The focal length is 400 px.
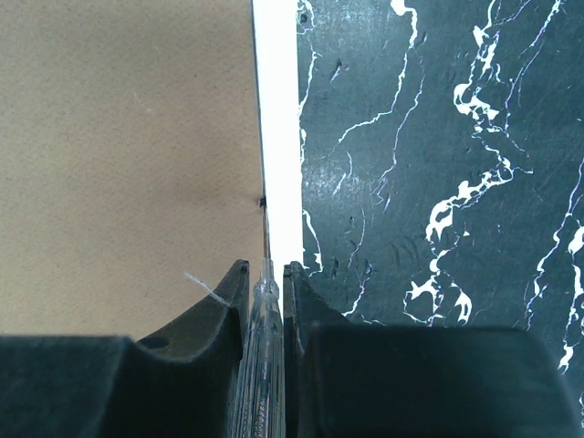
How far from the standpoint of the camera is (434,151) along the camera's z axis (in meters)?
0.228

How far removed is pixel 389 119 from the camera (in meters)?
0.217

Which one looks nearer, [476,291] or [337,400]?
[337,400]

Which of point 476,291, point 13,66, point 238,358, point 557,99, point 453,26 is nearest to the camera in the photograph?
point 238,358

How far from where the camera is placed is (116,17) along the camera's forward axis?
16.6 centimetres

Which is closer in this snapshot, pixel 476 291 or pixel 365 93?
pixel 365 93

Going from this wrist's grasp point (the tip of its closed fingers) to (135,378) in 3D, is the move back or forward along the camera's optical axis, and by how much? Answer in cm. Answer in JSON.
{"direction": "back", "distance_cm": 11.0}

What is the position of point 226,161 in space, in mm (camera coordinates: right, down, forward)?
(-32, -28, 195)

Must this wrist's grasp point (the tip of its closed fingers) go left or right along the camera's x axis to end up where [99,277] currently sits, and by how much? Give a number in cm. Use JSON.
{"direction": "left", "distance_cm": 9.4}

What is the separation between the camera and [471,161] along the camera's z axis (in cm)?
23.4

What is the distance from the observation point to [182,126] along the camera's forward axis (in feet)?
0.605

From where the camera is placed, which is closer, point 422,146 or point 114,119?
point 114,119

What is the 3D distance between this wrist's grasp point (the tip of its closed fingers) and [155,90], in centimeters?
9.7

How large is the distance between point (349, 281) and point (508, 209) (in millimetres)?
111

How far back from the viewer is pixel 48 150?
0.180 metres

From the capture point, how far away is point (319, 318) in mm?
89

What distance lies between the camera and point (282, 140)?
210mm

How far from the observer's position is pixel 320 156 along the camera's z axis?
8.63 inches

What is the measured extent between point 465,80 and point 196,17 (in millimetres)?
142

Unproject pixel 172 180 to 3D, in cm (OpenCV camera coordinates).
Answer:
(-5.9, -1.9, 19.4)

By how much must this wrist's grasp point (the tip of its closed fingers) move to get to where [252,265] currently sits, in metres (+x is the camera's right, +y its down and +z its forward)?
(-0.013, 0.007, 0.073)

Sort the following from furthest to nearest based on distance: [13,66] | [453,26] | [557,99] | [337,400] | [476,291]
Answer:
[476,291]
[557,99]
[453,26]
[13,66]
[337,400]

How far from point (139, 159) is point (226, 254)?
2.62 inches

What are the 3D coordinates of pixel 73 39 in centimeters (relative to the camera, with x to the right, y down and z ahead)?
(-9.2, -7.6, 16.6)

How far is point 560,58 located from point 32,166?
0.911 ft

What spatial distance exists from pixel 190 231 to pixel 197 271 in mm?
25

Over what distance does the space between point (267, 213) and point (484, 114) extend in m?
0.135
